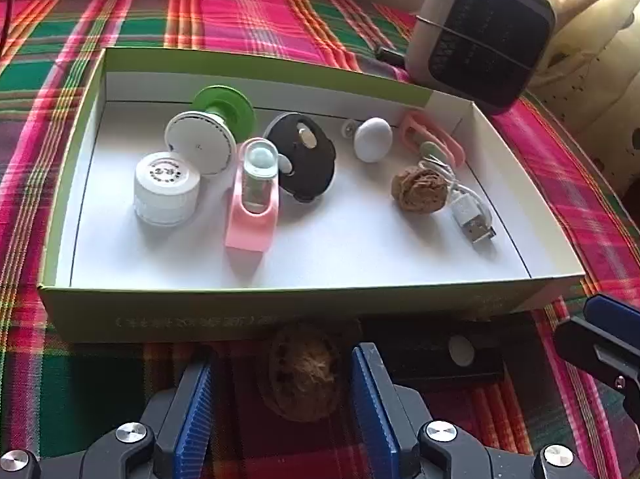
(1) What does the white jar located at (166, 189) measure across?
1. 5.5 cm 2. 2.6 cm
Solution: 2
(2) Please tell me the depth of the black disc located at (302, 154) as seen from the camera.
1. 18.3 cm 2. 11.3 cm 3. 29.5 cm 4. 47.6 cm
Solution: 1
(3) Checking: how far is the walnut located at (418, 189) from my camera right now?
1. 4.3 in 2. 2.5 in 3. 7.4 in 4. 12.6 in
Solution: 3
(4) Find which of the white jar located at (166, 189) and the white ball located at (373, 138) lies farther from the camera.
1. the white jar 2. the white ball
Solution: 2
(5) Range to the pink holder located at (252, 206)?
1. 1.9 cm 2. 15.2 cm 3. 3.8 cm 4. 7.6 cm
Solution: 2
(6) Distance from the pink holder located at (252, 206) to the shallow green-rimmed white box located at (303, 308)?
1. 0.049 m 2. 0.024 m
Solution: 1
